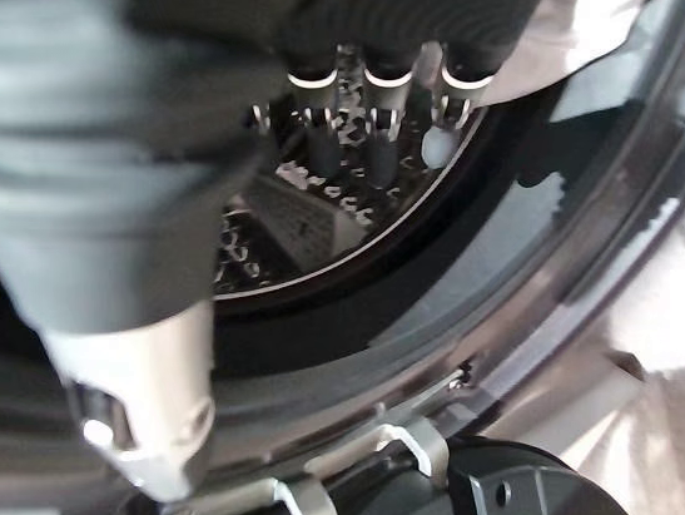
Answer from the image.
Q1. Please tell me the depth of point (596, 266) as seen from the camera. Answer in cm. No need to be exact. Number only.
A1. 22

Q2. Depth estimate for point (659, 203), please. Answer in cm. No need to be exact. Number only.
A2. 21

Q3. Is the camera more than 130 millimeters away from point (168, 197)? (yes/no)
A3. No

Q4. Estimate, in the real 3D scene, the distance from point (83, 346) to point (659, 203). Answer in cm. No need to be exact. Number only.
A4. 25

